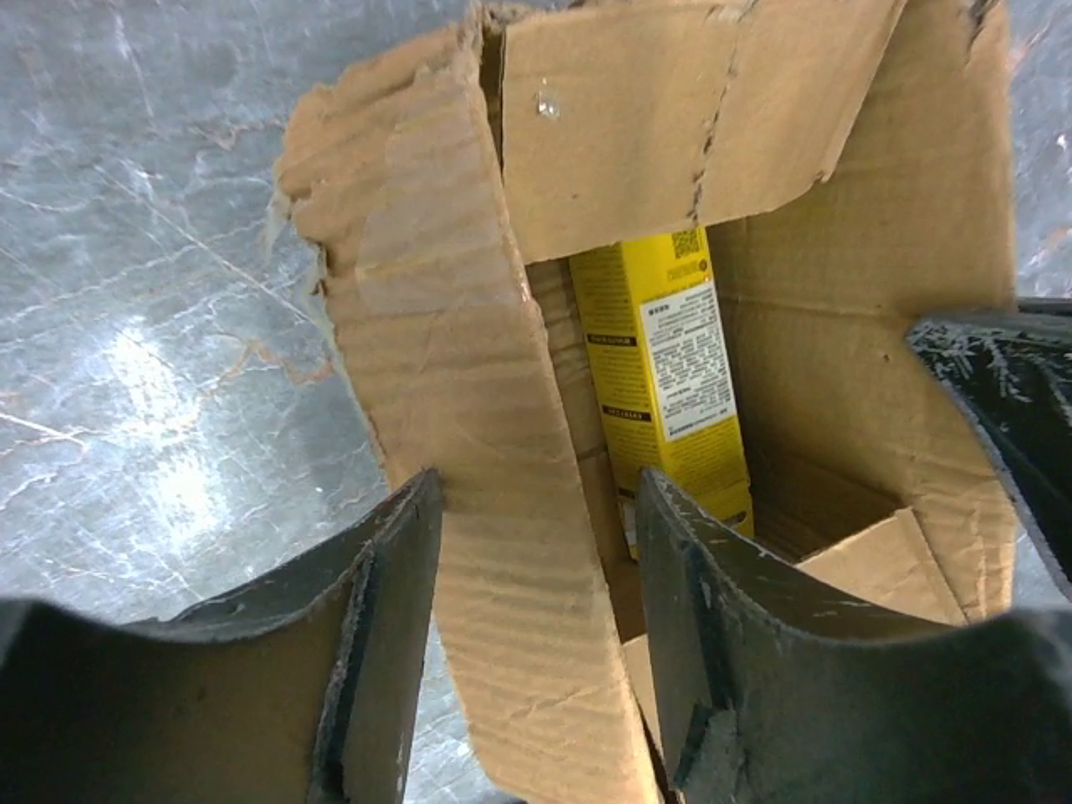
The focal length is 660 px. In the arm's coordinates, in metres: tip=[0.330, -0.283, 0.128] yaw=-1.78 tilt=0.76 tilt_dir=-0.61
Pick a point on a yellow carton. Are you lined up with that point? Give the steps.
Yellow carton: pixel (657, 377)
Going straight down, the gripper lands at: (536, 489)
Offset right in the image ≈ 0.072 m
Offset up in the image ≈ 0.012 m
Image right, in the arm's axes = (cos(yaw), sin(yaw)) = (cos(-1.78), sin(-1.78)) = (-0.208, -0.978)
Image up, in the arm's axes = (-sin(yaw), cos(yaw)) = (0.978, -0.208)
Move = offset right × image right + offset up × image up = 0.072 × (-0.208, -0.978) + 0.012 × (0.978, -0.208) = (-0.003, -0.073) m
New position = tip + move = (0.330, -0.283) + (-0.003, -0.073) = (0.327, -0.356) m
Distance to move = √((-0.003)² + (-0.073)²) = 0.073 m
Lined up (within 0.02 m)? 0.073 ≥ 0.02, so no
